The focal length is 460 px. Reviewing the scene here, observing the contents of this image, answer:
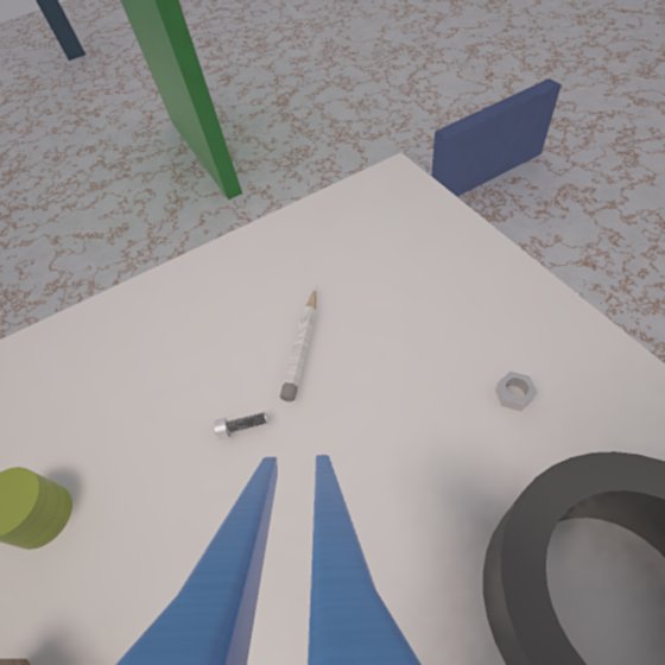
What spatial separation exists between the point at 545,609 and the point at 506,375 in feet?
0.424

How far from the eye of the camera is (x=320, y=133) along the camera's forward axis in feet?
6.894

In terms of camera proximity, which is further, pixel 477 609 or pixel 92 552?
pixel 92 552

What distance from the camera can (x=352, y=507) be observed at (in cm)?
25.2

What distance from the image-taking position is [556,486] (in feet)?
0.660

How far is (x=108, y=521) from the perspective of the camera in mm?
262

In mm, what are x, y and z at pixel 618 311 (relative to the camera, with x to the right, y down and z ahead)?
(857, -62, 1391)

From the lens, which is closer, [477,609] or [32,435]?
[477,609]

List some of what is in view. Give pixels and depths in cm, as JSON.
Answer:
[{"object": "cylinder", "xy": [31, 508], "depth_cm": 23.9}, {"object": "nut", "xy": [519, 382], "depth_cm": 27.7}, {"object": "bolt", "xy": [238, 424], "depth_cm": 27.8}]

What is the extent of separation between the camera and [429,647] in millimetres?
213

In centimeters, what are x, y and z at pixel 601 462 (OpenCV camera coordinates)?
(11.9, 5.7, 20.5)

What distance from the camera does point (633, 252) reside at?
1513 millimetres

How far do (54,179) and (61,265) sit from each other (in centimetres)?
60.3

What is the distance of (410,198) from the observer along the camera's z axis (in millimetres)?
389

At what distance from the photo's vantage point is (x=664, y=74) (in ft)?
6.781

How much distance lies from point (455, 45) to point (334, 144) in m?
0.999

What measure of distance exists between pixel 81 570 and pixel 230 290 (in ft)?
0.654

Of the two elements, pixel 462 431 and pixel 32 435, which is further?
pixel 32 435
